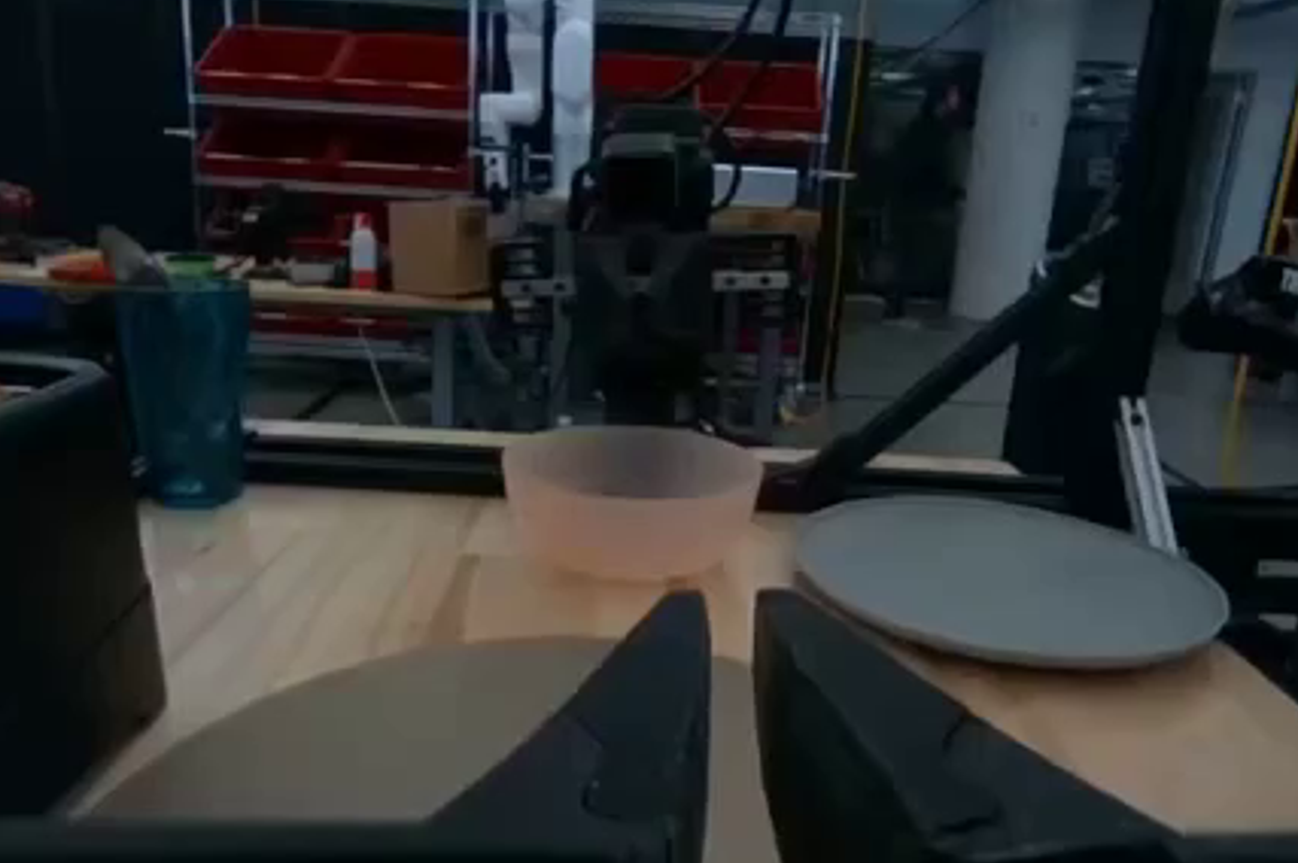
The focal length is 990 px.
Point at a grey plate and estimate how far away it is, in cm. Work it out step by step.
Location: (998, 581)
Endpoints: (798, 542), (1221, 626)
Size in pixels = √((1221 - 798)² + (626 - 542)²) = 431 px
Actual size ≈ 26.6 cm
Depth = focal length × actual size / size in pixels = 990 × 26.6 / 431 = 61.1 cm
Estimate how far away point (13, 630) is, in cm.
35.8
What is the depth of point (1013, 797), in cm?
6.2
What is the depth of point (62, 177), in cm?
449.3
